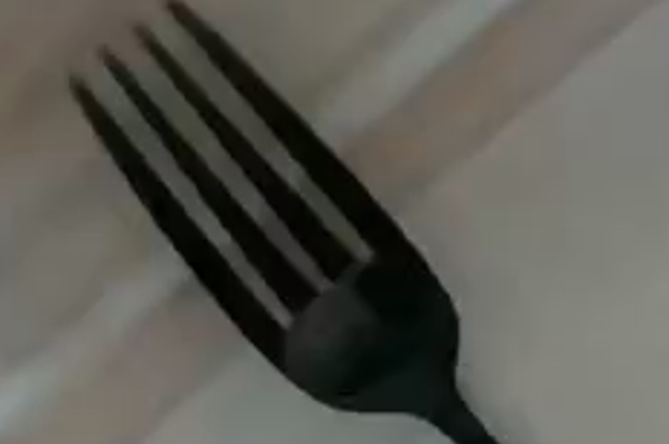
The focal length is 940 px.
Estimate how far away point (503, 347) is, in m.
0.142
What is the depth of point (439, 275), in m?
0.134
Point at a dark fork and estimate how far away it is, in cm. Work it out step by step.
Location: (364, 338)
Endpoints: (242, 332), (381, 211)
Size in the image = sqrt((381 - 242)^2 + (332 - 211)^2) = 184 px
Actual size ≈ 2.4 cm
Depth = focal length * actual size / size in the image = 940 * 2.4 / 184 = 12.3 cm
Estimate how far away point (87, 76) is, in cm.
11.2
